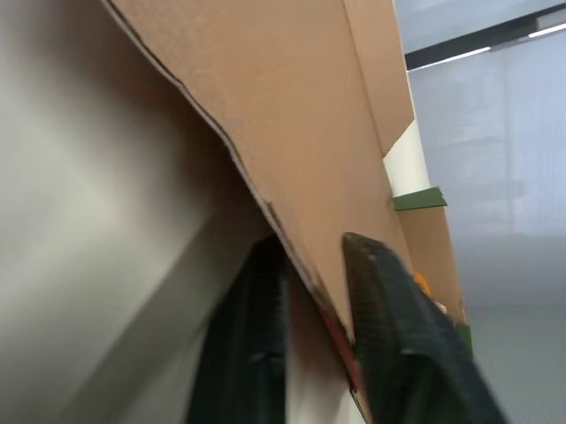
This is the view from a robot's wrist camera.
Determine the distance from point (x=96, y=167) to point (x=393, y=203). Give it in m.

0.311 m.

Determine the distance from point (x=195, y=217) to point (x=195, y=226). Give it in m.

0.002 m.

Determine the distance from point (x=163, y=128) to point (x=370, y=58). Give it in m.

0.263 m.

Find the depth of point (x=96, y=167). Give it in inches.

2.5 in.

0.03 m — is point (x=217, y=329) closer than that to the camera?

No.

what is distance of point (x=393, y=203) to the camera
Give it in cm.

34.2 cm.

